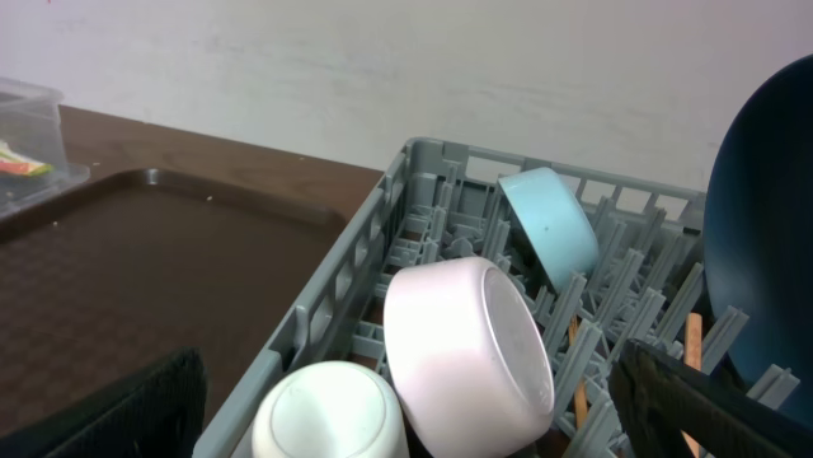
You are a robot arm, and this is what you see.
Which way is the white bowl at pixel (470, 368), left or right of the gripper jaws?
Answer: The answer is right.
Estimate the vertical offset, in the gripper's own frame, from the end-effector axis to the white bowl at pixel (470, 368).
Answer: The up/down offset of the white bowl at pixel (470, 368) from the tool axis, in the gripper's own frame, is 6.7 centimetres down.
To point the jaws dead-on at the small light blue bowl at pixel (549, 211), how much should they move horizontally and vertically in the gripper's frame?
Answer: The alignment correction needed for the small light blue bowl at pixel (549, 211) in the gripper frame is 11.7 centimetres to the right and 5.6 centimetres down.
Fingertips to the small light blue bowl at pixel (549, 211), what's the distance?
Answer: About 27.0 centimetres from the small light blue bowl at pixel (549, 211).
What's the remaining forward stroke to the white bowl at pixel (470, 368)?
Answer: Approx. 7.4 centimetres.
